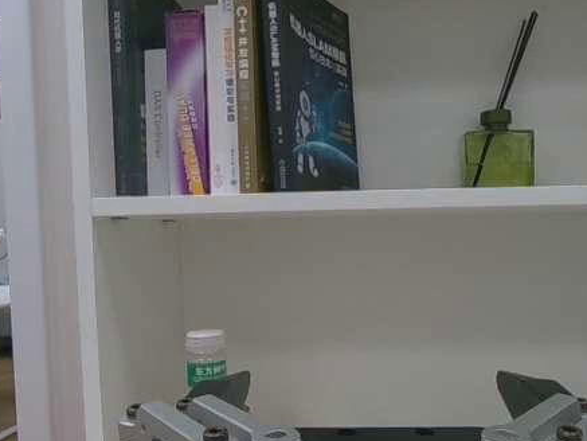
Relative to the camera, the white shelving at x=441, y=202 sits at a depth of 0.488 metres.
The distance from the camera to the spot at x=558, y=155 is 0.699 metres.
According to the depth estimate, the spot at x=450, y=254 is 0.715 metres from the camera.
